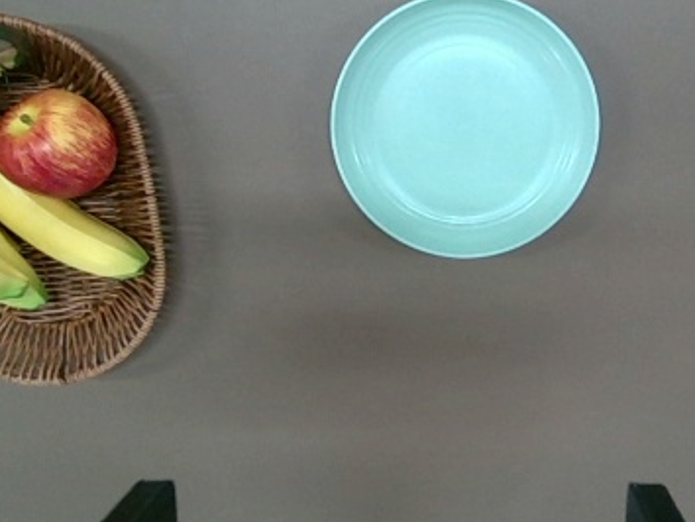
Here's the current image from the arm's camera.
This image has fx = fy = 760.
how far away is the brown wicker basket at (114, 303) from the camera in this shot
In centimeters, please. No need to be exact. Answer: 63 cm
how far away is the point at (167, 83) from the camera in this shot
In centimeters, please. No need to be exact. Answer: 59 cm
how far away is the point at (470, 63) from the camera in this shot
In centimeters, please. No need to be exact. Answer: 55 cm
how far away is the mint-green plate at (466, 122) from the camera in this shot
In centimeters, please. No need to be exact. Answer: 57 cm
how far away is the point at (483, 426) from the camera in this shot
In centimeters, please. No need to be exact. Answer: 64 cm
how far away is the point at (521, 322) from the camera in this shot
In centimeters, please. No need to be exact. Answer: 61 cm
